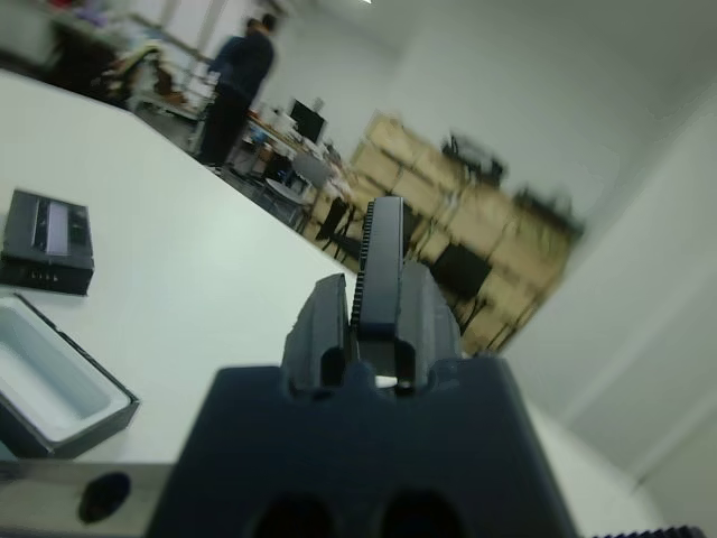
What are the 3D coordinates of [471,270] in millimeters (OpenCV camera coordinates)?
(850, -142, 2791)

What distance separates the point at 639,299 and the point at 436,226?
166.0 cm

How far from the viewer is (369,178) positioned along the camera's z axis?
335.2 centimetres

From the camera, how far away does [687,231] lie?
2.164 meters

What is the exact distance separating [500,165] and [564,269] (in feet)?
3.530

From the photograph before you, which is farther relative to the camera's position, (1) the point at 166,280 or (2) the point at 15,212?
(1) the point at 166,280

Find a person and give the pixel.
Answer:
(238, 83)

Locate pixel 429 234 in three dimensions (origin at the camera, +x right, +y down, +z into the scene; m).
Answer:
(0.578, -0.511, 3.211)

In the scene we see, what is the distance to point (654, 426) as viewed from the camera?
2.319 m

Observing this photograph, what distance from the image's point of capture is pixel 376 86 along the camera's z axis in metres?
3.982

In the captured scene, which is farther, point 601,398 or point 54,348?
point 601,398

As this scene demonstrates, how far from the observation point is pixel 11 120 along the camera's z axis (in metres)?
0.416

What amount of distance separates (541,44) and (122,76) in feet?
10.982

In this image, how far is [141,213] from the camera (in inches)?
16.32

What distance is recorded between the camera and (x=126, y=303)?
0.889ft

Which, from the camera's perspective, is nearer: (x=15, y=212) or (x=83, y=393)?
(x=83, y=393)

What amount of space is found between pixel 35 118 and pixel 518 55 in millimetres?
3551

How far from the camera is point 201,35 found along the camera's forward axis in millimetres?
4160
